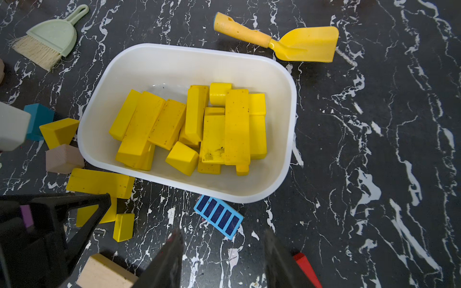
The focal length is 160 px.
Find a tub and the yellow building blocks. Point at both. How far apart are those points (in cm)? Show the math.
Tub: at (190, 49), depth ≈ 21.1 cm
Yellow building blocks: at (236, 124), depth ≈ 19.6 cm
Offset in the image plane ≈ 11.1 cm
Depth offset = 21.1 − 19.6 = 1.5 cm
Straight-line distance = √(offset in the image plane² + depth offset²) = √(11.1² + 1.5²) = 11.2 cm
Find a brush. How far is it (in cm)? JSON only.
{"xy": [55, 34], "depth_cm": 32.9}
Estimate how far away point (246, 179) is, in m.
0.213
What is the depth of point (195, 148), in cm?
21.9
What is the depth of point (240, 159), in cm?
18.4
